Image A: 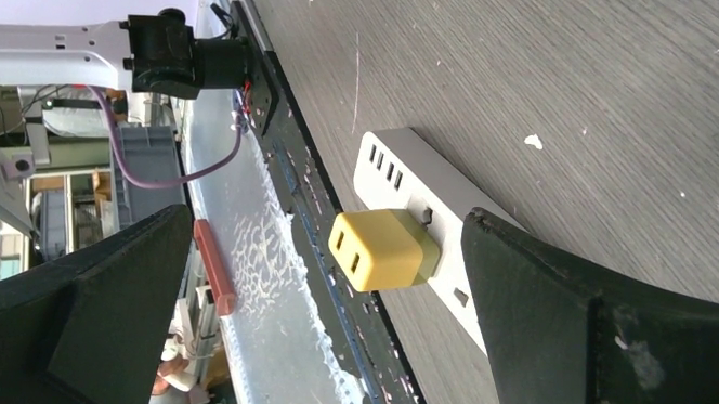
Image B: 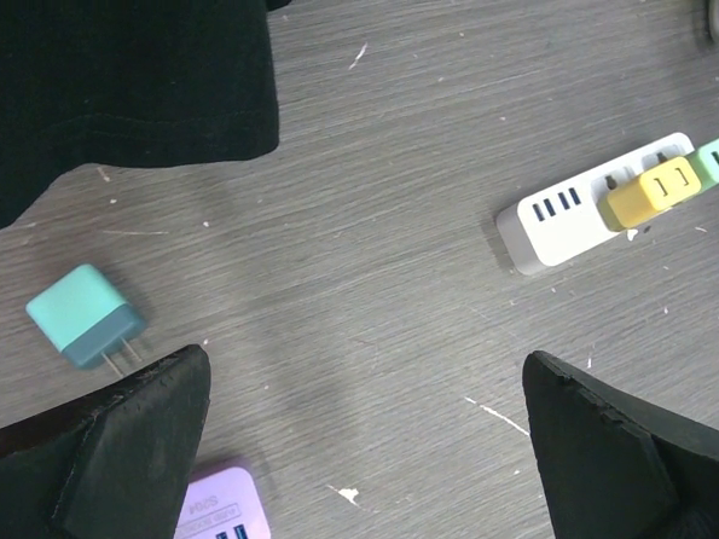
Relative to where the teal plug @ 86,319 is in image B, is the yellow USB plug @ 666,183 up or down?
up

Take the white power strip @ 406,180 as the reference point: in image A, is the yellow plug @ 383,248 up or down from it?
down

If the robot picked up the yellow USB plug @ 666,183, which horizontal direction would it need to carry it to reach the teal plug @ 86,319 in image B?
left

